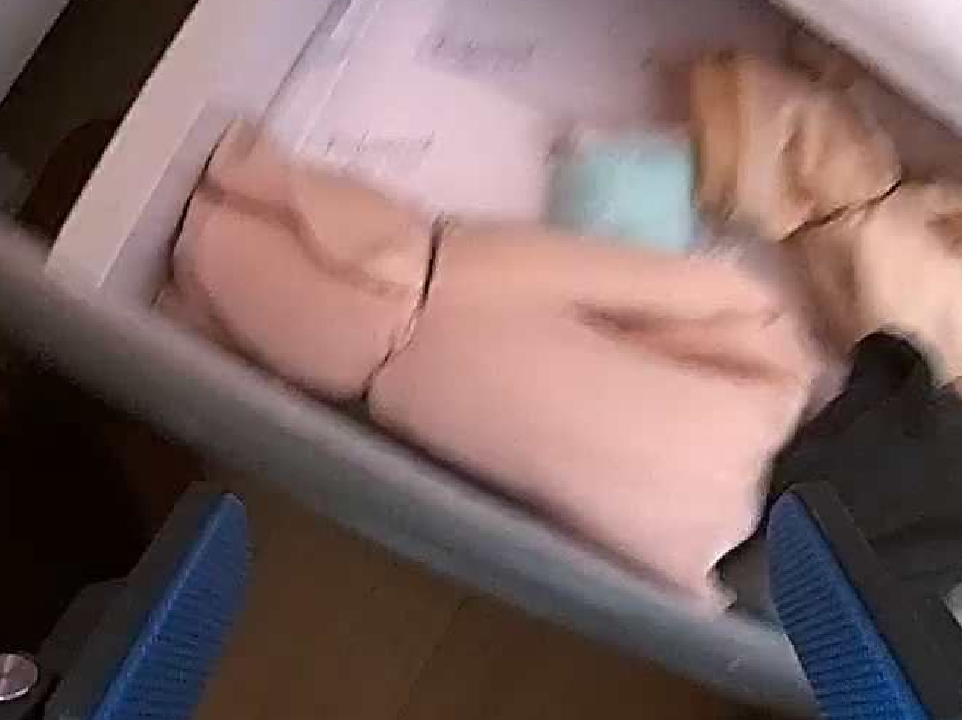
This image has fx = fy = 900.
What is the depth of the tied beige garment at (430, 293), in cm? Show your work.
Real span ≈ 15.8 cm
Opposite edges: (200, 182), (770, 457)
Apparent span = √((770 - 200)² + (457 - 182)²) = 633 px
Depth = focal length × real span / apparent span = 900 × 15.8 / 633 = 22.5 cm
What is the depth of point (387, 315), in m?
0.21
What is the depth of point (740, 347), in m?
0.21
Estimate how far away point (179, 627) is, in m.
0.08
